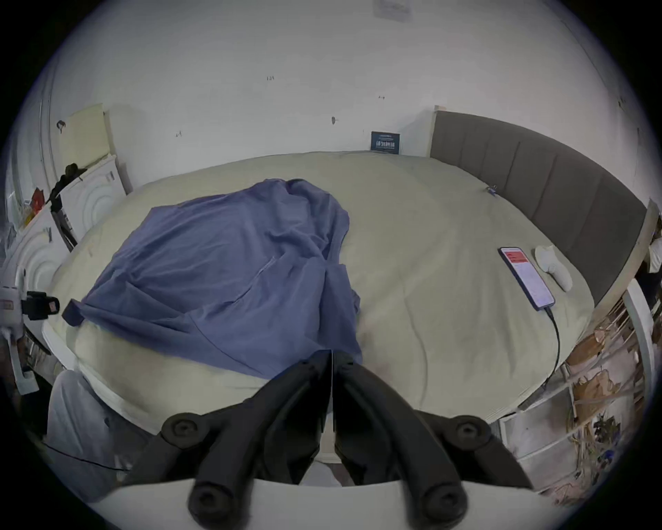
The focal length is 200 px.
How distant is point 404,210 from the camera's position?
0.41 m

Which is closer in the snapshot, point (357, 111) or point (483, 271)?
point (483, 271)

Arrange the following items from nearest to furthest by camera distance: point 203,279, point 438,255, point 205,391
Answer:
point 205,391 → point 203,279 → point 438,255

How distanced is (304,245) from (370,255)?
10.5cm

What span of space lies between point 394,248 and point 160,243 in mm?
494

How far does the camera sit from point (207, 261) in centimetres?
29.3

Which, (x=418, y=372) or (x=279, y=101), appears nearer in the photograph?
(x=418, y=372)

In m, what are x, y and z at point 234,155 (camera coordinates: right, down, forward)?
(-0.581, -0.659, 0.963)

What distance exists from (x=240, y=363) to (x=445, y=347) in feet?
0.77

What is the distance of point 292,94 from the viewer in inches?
30.54

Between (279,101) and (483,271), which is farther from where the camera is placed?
(279,101)

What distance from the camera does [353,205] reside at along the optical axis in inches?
16.95

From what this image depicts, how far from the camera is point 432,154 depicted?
90.2 cm

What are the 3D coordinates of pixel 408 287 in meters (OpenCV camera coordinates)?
(0.109, 0.032, 0.261)

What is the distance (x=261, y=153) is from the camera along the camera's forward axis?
98.1 centimetres

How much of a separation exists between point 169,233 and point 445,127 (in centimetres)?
122.0

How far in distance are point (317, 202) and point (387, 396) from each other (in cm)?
38.0

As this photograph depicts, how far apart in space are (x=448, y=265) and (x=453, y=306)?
3.30 inches

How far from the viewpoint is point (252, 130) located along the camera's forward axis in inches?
34.87

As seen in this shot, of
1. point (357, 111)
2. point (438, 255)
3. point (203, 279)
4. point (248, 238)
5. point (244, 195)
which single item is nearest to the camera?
point (203, 279)

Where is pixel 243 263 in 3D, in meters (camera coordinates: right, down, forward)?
(-0.138, -0.003, 0.290)

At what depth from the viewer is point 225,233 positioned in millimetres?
352

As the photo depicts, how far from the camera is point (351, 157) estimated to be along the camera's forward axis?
800mm
